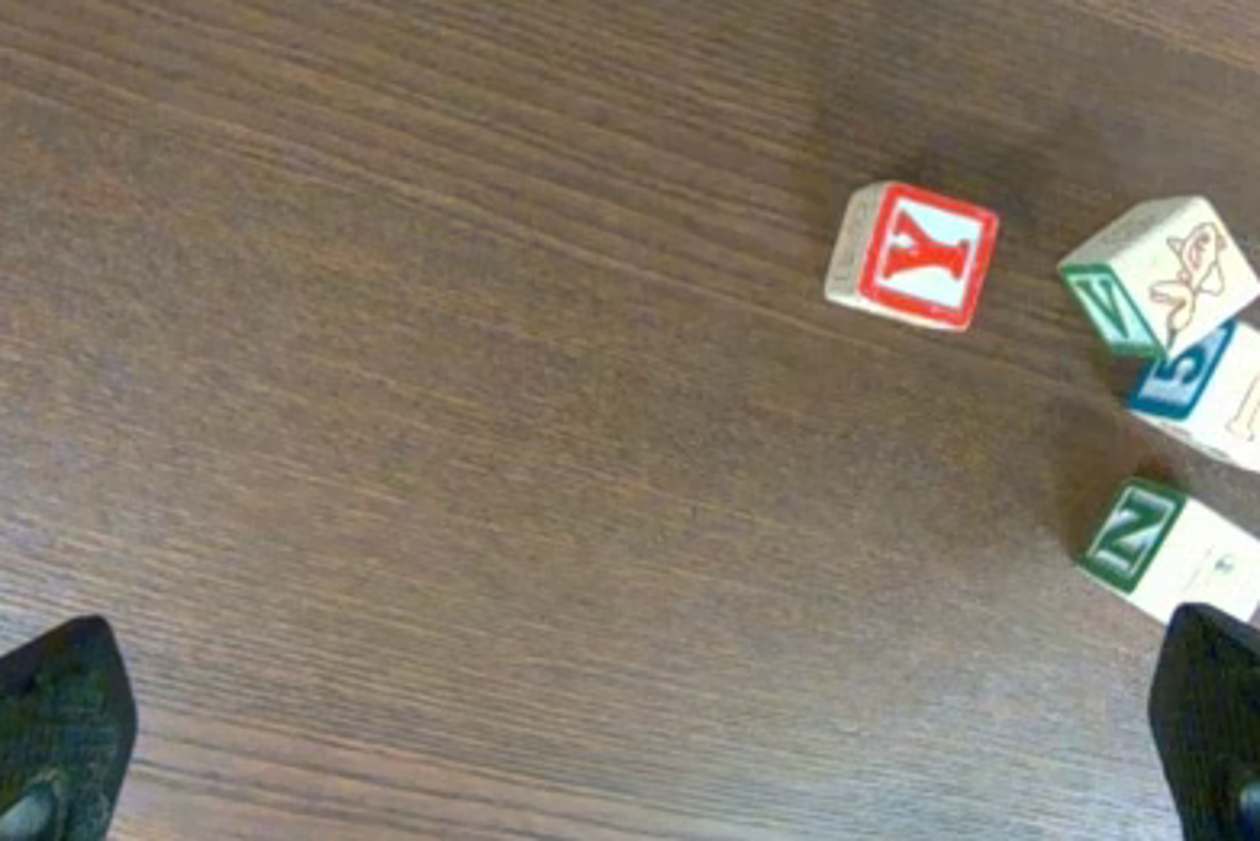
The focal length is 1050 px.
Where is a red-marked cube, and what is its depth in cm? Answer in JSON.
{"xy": [916, 240], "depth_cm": 25.4}
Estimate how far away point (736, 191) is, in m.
0.281
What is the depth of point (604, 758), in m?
0.279
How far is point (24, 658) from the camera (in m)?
0.081
